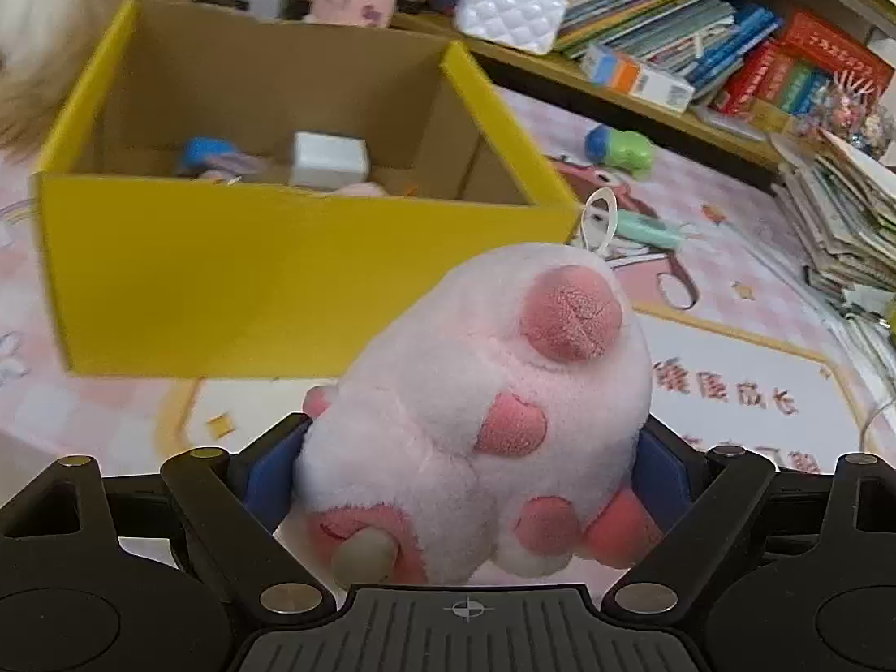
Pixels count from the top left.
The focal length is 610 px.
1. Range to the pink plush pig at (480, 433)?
Approximately 11.2 cm.
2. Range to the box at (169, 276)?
Approximately 23.4 cm.
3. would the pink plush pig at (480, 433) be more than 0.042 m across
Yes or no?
Yes.
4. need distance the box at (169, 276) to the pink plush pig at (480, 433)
Approximately 18.0 cm.
